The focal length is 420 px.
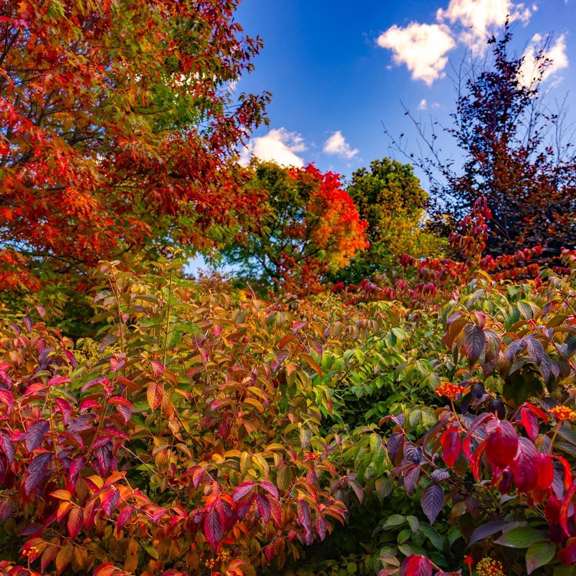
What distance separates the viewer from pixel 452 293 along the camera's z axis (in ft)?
12.4

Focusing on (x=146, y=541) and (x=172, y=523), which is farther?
(x=146, y=541)

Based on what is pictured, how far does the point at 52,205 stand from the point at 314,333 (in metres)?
3.86

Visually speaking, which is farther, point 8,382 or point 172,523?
point 8,382

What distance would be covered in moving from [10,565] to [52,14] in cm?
460

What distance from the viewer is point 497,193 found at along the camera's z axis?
9.46m

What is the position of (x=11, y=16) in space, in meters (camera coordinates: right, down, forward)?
(-3.09, -3.03, 4.69)

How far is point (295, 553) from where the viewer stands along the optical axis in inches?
72.4

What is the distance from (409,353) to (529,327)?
114 centimetres

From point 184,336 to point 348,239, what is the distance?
14.6m

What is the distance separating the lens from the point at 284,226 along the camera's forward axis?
16969 millimetres

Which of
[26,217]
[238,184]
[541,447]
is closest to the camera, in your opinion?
[541,447]

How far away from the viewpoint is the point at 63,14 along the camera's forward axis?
3879 millimetres

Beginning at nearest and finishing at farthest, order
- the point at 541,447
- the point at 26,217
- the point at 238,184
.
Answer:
the point at 541,447
the point at 26,217
the point at 238,184

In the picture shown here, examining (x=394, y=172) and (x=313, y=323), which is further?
(x=394, y=172)

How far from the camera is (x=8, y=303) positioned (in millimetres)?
6988

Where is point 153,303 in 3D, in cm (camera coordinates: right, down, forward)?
(-64, 7, 199)

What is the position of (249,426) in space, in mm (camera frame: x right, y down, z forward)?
(-170, 610, 1841)

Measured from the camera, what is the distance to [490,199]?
32.3 ft

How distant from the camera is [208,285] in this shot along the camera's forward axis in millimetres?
12500

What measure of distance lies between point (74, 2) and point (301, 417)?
4819mm

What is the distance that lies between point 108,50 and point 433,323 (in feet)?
18.6

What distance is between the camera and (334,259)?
1645 cm
